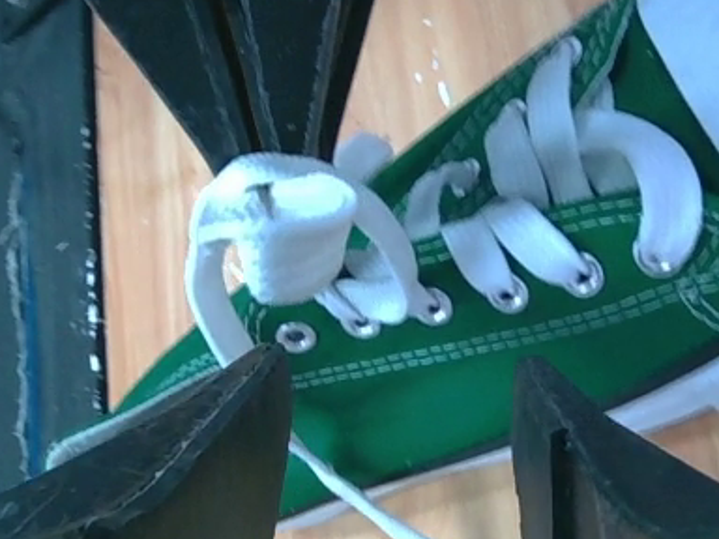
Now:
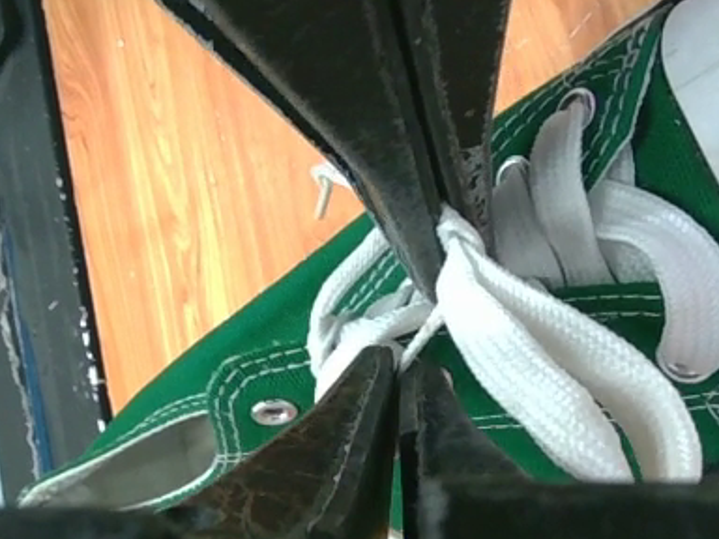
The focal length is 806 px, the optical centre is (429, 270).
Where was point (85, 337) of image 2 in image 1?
[89, 278]
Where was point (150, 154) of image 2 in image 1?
hidden
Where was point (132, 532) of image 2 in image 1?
on the gripper
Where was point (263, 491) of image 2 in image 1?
on the gripper
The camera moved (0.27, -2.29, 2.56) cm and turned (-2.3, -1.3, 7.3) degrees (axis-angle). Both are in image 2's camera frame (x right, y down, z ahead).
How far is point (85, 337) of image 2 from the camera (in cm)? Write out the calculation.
Same point in image 1: (89, 278)
Lens distortion: small
Corrected for the turn = (89, 278) rotated by (2.3, 1.3, -7.3) degrees = (112, 287)
Disparity in y = 287 − 337 = -50 px
Pixels from centre = 287 − 270 = 17 px
Depth = (focal length × move down − pixels from centre × move ahead) / disparity = (806 × (-2.29) − 17 × 2.56) / (-50) = (-1845.74 − 43.52) / (-50) = -1889.26 / (-50) = 37.8 cm
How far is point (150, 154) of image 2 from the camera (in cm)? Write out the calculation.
Same point in image 1: hidden, so can't triangulate
Depth by eye ≈ 32.8 cm
